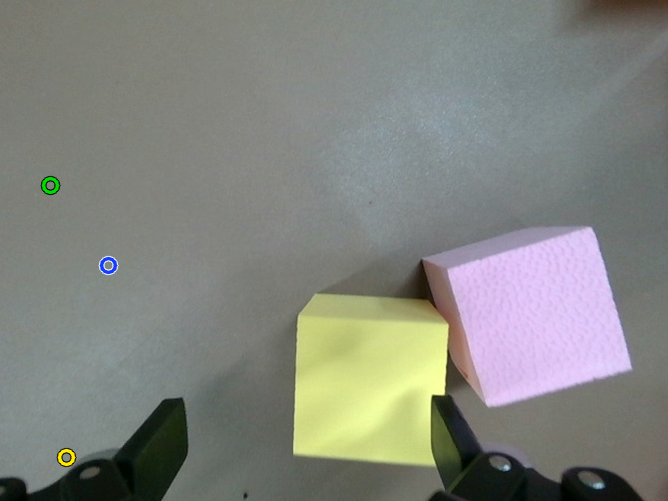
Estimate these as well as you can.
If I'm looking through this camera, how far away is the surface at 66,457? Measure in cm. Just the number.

24.8

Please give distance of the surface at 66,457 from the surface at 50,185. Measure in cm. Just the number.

16.2

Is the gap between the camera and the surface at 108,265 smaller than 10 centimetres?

no

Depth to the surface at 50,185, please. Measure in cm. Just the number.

24.1

